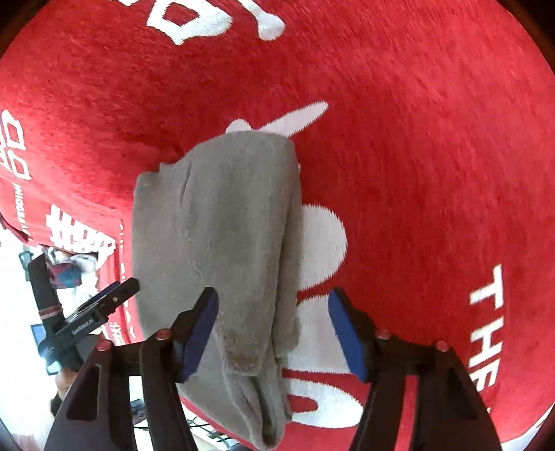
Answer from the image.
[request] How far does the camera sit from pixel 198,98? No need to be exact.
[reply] The depth is 21 centimeters.
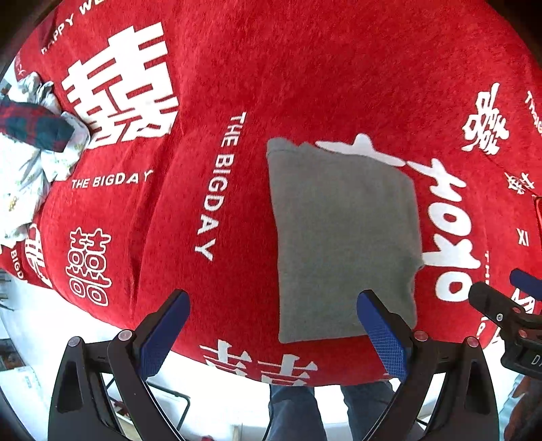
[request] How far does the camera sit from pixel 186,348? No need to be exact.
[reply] The depth is 32 centimeters.
